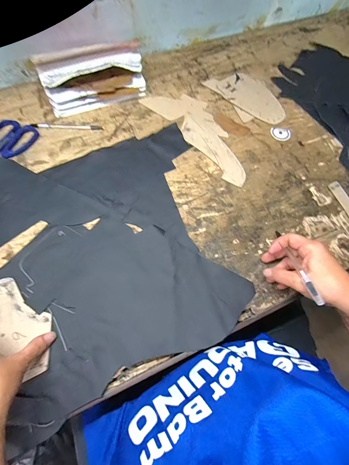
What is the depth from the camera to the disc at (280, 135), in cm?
50.8
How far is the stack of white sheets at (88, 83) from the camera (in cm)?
49.5
